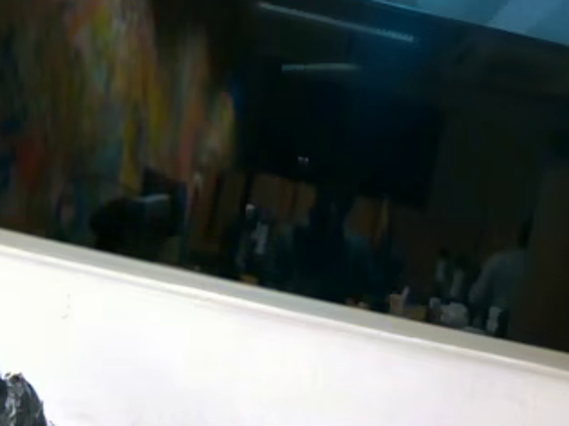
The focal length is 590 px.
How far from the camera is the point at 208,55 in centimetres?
93.4

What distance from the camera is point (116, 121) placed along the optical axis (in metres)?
0.936

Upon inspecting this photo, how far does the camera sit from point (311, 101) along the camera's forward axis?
0.910 metres

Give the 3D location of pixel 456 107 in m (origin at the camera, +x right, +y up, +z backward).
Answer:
(0.267, 0.164, -0.889)

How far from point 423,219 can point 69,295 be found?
1.676 feet

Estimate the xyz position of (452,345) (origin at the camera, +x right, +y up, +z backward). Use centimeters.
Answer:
(22.9, -18.0, -77.9)

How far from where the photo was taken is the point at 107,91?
3.084 ft

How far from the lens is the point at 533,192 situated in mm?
861

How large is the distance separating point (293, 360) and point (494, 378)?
10.68 inches

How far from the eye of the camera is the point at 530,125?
0.874 metres

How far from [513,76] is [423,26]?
0.532 ft

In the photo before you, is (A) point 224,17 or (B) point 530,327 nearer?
(B) point 530,327

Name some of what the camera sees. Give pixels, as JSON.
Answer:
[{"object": "dark glass wall", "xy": [300, 127]}]

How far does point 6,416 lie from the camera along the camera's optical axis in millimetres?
86

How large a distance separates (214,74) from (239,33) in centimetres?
7.8

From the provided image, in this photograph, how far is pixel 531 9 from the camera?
0.926 metres

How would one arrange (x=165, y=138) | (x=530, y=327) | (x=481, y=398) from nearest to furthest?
(x=481, y=398) < (x=530, y=327) < (x=165, y=138)

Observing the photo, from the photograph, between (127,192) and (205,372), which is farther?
(127,192)
